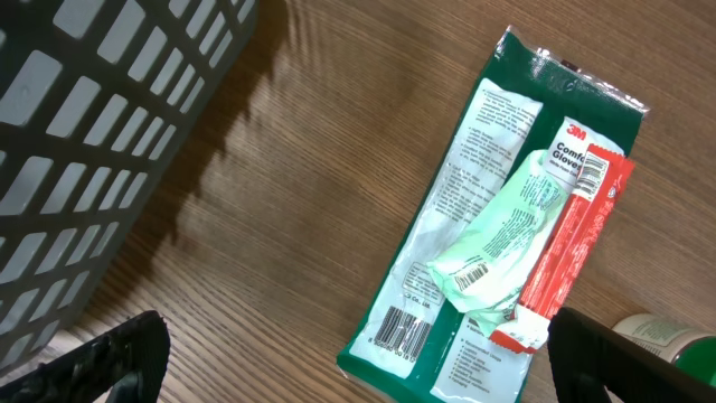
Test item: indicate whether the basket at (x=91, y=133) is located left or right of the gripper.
left
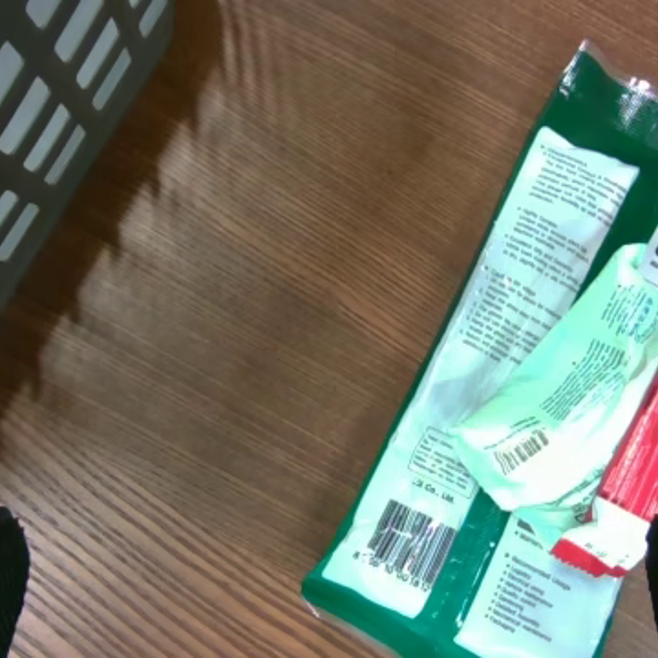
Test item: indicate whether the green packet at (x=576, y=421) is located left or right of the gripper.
right
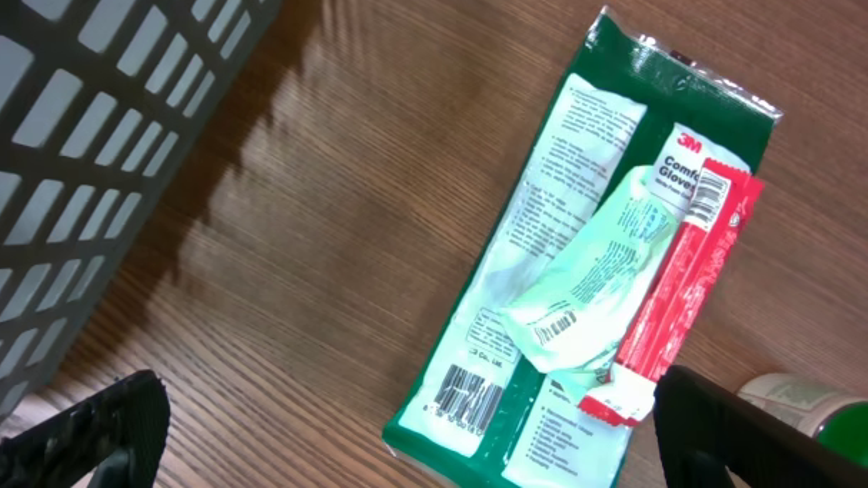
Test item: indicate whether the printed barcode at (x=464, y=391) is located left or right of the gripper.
right
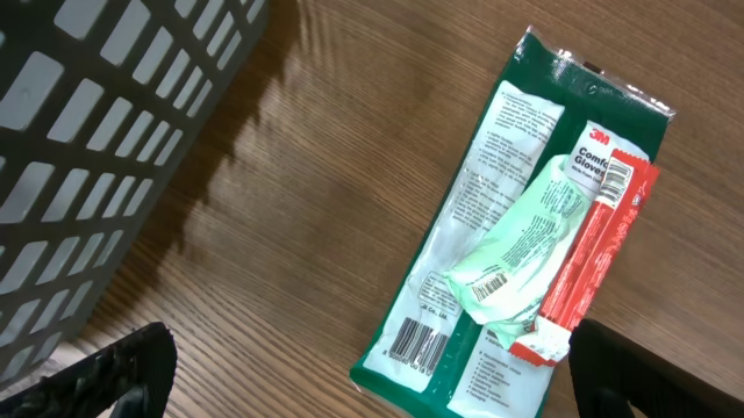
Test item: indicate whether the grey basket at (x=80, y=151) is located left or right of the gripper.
left
